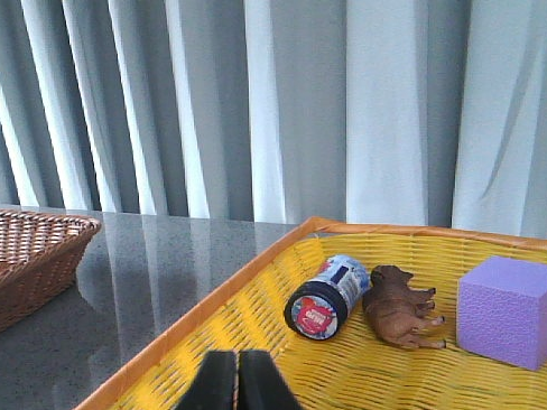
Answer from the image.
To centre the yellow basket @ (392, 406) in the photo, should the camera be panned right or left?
right

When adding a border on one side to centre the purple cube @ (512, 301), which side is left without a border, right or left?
left

